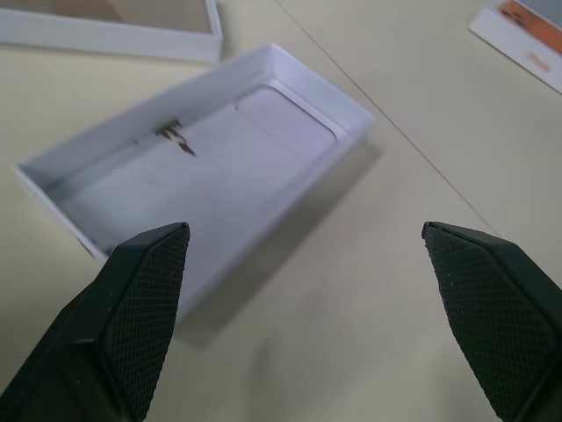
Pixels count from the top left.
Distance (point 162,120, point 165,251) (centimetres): 17.0
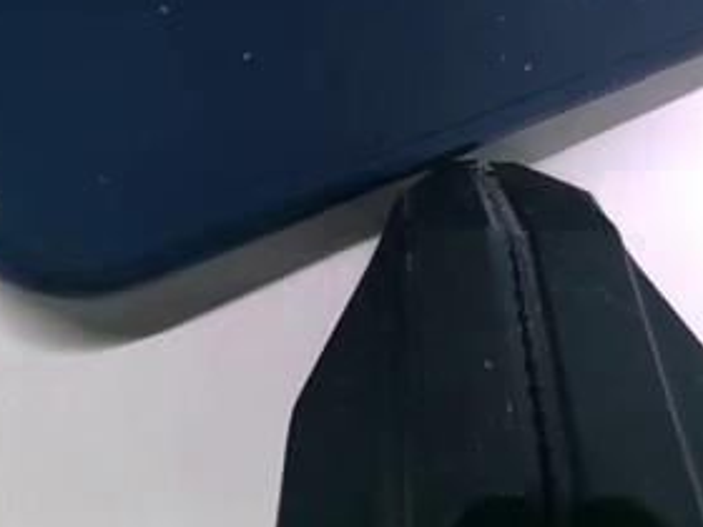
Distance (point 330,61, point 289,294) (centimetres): 2.2
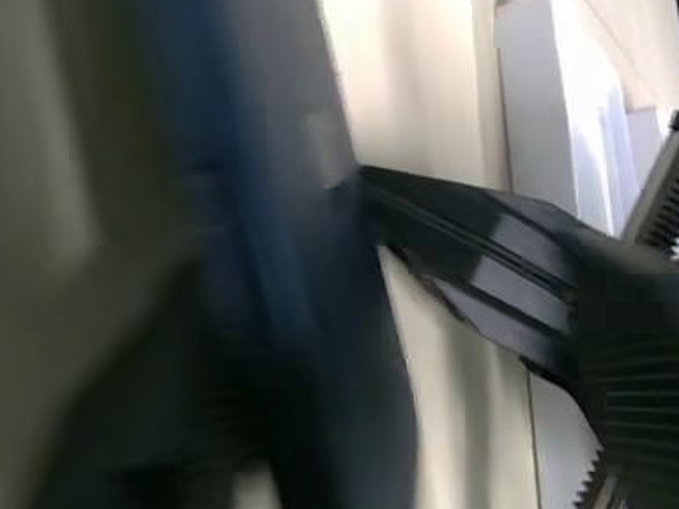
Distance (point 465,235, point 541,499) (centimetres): 11.8
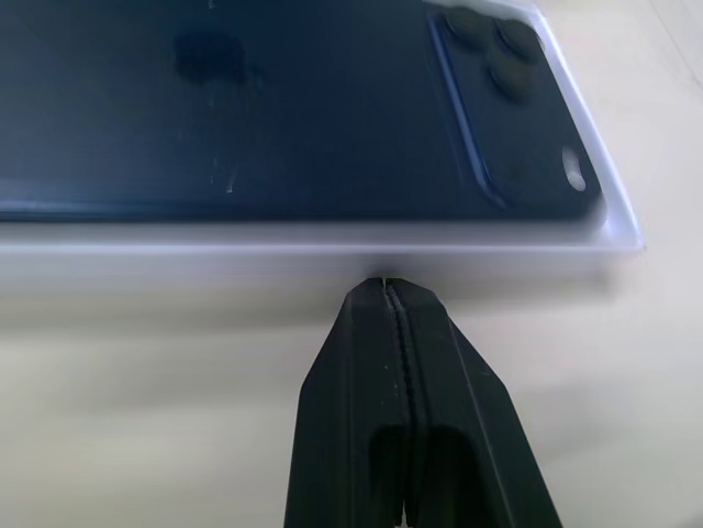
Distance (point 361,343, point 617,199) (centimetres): 10.9
